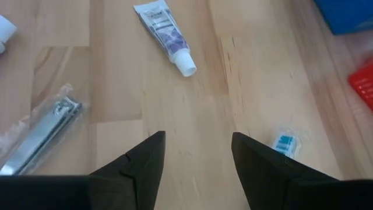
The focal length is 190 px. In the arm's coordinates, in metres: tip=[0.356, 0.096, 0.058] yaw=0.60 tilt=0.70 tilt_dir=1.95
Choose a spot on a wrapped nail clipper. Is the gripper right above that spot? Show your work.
Wrapped nail clipper: at (40, 134)
Spot straight below the gripper: (182, 150)
Gap right in the picture ≈ -0.116 m
Gap up in the picture ≈ 0.009 m
Picture right, in the arm's axes = (cos(yaw), sin(yaw)) = (cos(0.60), sin(0.60)) = (0.825, 0.565)
Picture up, in the arm's axes = (-sin(yaw), cos(yaw)) = (-0.565, 0.825)
Move = gap right * picture right + gap up * picture up = -0.116 * (0.825, 0.565) + 0.009 * (-0.565, 0.825) = (-0.101, -0.058) m
Goal = tip + move = (0.356, 0.096) + (-0.101, -0.058) = (0.255, 0.038) m
Length of the move = sqrt((-0.101)^2 + (-0.058)^2) = 0.116 m
Lined up (within 0.02 m)? 0.116 >= 0.02, so no
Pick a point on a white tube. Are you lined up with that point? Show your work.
White tube: at (166, 29)
Spot straight below the gripper: (182, 150)
Gap right in the picture ≈ -0.020 m
Gap up in the picture ≈ 0.118 m
Picture right, in the arm's axes = (cos(yaw), sin(yaw)) = (cos(0.60), sin(0.60)) = (0.825, 0.565)
Picture up, in the arm's axes = (-sin(yaw), cos(yaw)) = (-0.565, 0.825)
Move = gap right * picture right + gap up * picture up = -0.020 * (0.825, 0.565) + 0.118 * (-0.565, 0.825) = (-0.083, 0.086) m
Goal = tip + move = (0.356, 0.096) + (-0.083, 0.086) = (0.273, 0.182) m
Length of the move = sqrt((-0.083)^2 + 0.086^2) = 0.120 m
Lined up (within 0.02 m)? 0.120 >= 0.02, so no
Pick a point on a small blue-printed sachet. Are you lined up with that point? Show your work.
Small blue-printed sachet: at (286, 143)
Spot straight below the gripper: (182, 150)
Gap right in the picture ≈ 0.097 m
Gap up in the picture ≈ 0.006 m
Picture right, in the arm's axes = (cos(yaw), sin(yaw)) = (cos(0.60), sin(0.60)) = (0.825, 0.565)
Picture up, in the arm's axes = (-sin(yaw), cos(yaw)) = (-0.565, 0.825)
Move = gap right * picture right + gap up * picture up = 0.097 * (0.825, 0.565) + 0.006 * (-0.565, 0.825) = (0.077, 0.060) m
Goal = tip + move = (0.356, 0.096) + (0.077, 0.060) = (0.433, 0.156) m
Length of the move = sqrt(0.077^2 + 0.060^2) = 0.098 m
Lined up (within 0.02 m)? 0.098 >= 0.02, so no
